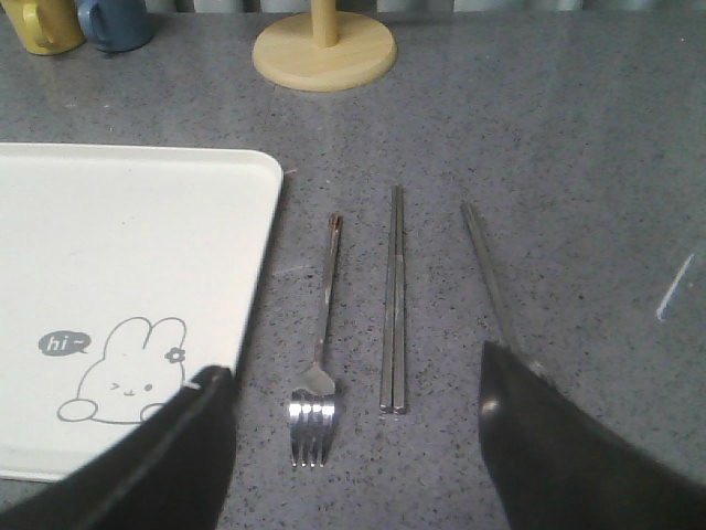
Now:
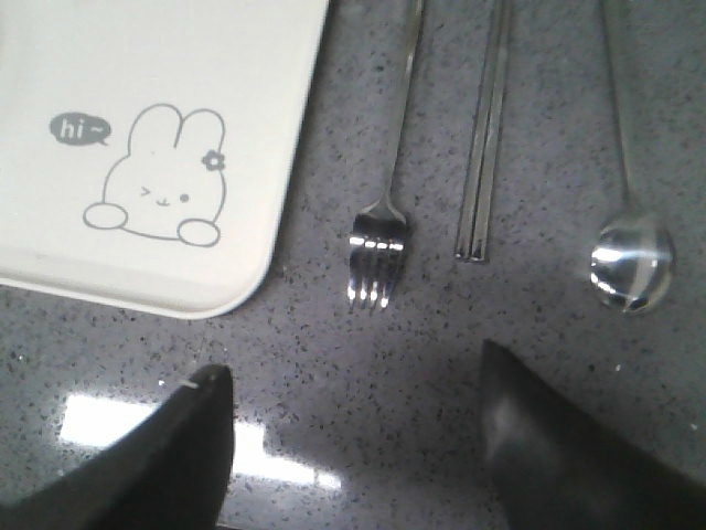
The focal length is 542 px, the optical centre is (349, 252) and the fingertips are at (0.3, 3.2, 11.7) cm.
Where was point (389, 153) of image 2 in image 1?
[319, 333]
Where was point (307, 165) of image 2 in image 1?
[254, 350]
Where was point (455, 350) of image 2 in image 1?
[390, 493]
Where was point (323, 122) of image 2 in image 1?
[267, 317]
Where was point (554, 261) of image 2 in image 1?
[463, 404]
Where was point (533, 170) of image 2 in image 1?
[435, 336]
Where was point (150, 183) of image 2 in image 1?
[120, 379]
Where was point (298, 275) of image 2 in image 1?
[246, 442]
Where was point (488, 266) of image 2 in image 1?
[409, 415]
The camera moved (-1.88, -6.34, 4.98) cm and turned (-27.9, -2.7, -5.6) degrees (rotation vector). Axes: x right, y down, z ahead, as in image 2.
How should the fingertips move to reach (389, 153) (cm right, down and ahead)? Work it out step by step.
Match in image 1: (319, 333)
Lens distortion: small
Without the rotation = (319, 333) rotated by (27.9, 2.7, 5.6) degrees = (350, 59)
Parallax in y = 59 - 153 = -94 px
Pixels from centre = 59 - 252 = -193 px
Depth = (focal length × move down - pixels from centre × move ahead) / parallax = (542 × (-6.34) - (-193) × 4.98) / (-94) = (-3436.28 - (-961.14)) / (-94) = -2475.14 / (-94) = 26.3 cm
Right of the camera = (x - centre x) × depth / focal length = (389 - 349) × 26.3 / 542 = 1.9 cm
Down from the camera = (y - centre y) × depth / focal length = (153 - 252) × 26.3 / 542 = -4.8 cm
Offset = (right, down, depth) - fingertips = (1.9, -4.8, 26.3) - (0.3, 3.2, 11.7) = (1.6, -8.0, 14.6) cm
Between the fingers? no
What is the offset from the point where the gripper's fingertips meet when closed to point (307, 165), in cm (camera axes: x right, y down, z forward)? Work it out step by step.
Match in image 1: (254, 350)
Lens distortion: small
Without the rotation = (254, 350) rotated by (27.9, 2.7, 5.6) degrees = (282, 71)
Parallax in y = 71 - 165 = -94 px
Pixels from centre = 71 - 252 = -181 px
Depth = (focal length × move down - pixels from centre × move ahead) / parallax = (542 × (-6.34) - (-181) × 4.98) / (-94) = (-3436.28 - (-901.38)) / (-94) = -2534.9 / (-94) = 27.0 cm
Right of the camera = (x - centre x) × depth / focal length = (307 - 349) × 27.0 / 542 = -2.1 cm
Down from the camera = (y - centre y) × depth / focal length = (165 - 252) × 27.0 / 542 = -4.3 cm
Offset = (right, down, depth) - fingertips = (-2.1, -4.3, 27.0) - (0.3, 3.2, 11.7) = (-2.4, -7.5, 15.3) cm
Between the fingers? no
